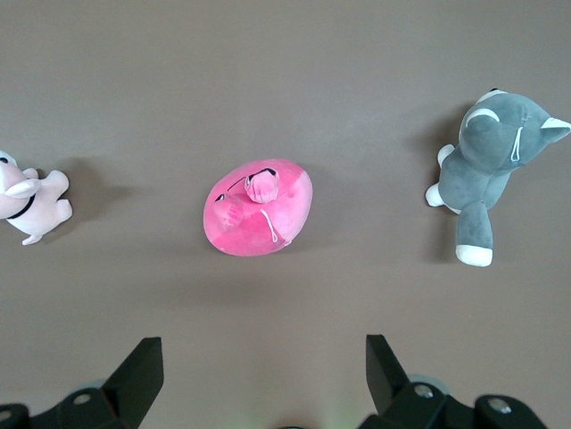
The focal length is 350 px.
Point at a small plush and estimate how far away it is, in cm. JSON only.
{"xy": [256, 209], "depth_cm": 49.2}
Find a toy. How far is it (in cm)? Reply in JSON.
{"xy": [30, 206], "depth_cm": 57.9}
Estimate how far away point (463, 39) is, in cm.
60.0
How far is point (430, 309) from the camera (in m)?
0.657
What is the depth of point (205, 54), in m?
0.619
